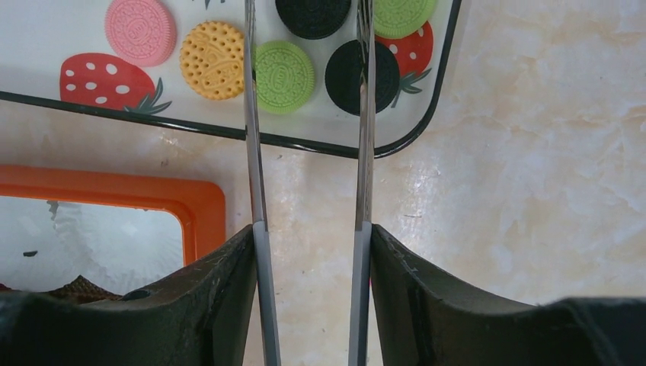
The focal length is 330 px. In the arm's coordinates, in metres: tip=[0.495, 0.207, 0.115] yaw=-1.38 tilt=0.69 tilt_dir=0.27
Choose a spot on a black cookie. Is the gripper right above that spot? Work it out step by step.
Black cookie: at (312, 18)
Going straight down, the gripper lands at: (325, 191)
Error right in the picture ~ -0.007 m
Error up in the picture ~ 0.111 m
Picture right, in the arm's axes = (cos(yaw), sin(yaw)) = (cos(-1.38), sin(-1.38)) = (0.190, -0.982)
Picture up, in the arm's axes = (-sin(yaw), cos(yaw)) = (0.982, 0.190)
Move = error right * picture right + error up * picture up = -0.007 * (0.190, -0.982) + 0.111 * (0.982, 0.190) = (0.108, 0.028) m
New position = tip + move = (0.495, 0.207) + (0.108, 0.028) = (0.603, 0.235) m
Length of the move = sqrt(0.108**2 + 0.028**2) = 0.112 m
Lined up (within 0.02 m)? 0.112 >= 0.02, so no
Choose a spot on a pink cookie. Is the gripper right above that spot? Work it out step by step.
Pink cookie: at (140, 23)
Going straight down, the gripper lands at: (325, 191)
Error right in the picture ~ -0.121 m
Error up in the picture ~ 0.113 m
Picture right, in the arm's axes = (cos(yaw), sin(yaw)) = (cos(-1.38), sin(-1.38)) = (0.190, -0.982)
Picture up, in the arm's axes = (-sin(yaw), cos(yaw)) = (0.982, 0.190)
Move = error right * picture right + error up * picture up = -0.121 * (0.190, -0.982) + 0.113 * (0.982, 0.190) = (0.088, 0.140) m
New position = tip + move = (0.495, 0.207) + (0.088, 0.140) = (0.583, 0.347) m
Length of the move = sqrt(0.088**2 + 0.140**2) = 0.165 m
Lined up (within 0.02 m)? 0.165 >= 0.02, so no
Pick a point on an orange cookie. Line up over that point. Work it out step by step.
Orange cookie: at (212, 52)
Going straight down, the gripper lands at: (325, 191)
Error right in the picture ~ -0.072 m
Error up in the picture ~ 0.092 m
Picture right, in the arm's axes = (cos(yaw), sin(yaw)) = (cos(-1.38), sin(-1.38)) = (0.190, -0.982)
Picture up, in the arm's axes = (-sin(yaw), cos(yaw)) = (0.982, 0.190)
Move = error right * picture right + error up * picture up = -0.072 * (0.190, -0.982) + 0.092 * (0.982, 0.190) = (0.077, 0.088) m
New position = tip + move = (0.495, 0.207) + (0.077, 0.088) = (0.572, 0.295) m
Length of the move = sqrt(0.077**2 + 0.088**2) = 0.117 m
Already lined up (within 0.02 m)? 0.117 >= 0.02, so no
